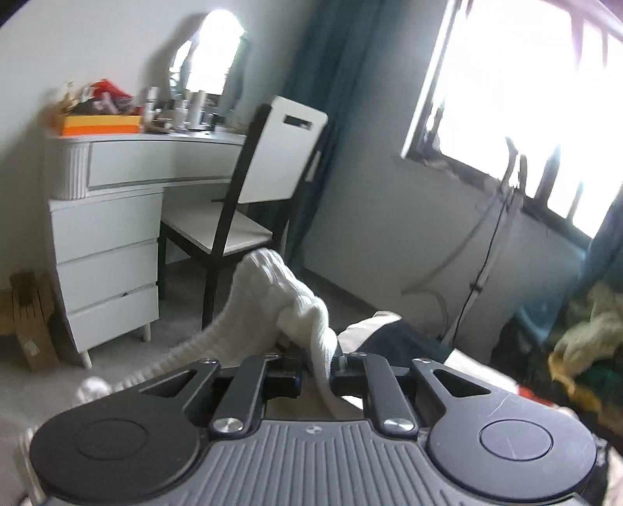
the chair seen at column 249, row 194 range from camera: 0.93 meters
straight-line distance the white dressing table seen at column 113, row 202 to the surface at column 210, row 192: 0.70 meters
the white dressing table seen at column 113, row 202 camera depth: 0.68 meters
line length the chair seen at column 249, row 194 to the surface at column 360, row 139: 0.78 meters
measured distance the surface at column 483, row 316 to the surface at column 434, row 126: 0.98 meters
nearest to cam (the surface at column 360, row 139|the surface at column 88, row 132): The surface at column 88, row 132
line length the surface at column 88, row 132 to the surface at column 212, row 209: 0.72 meters
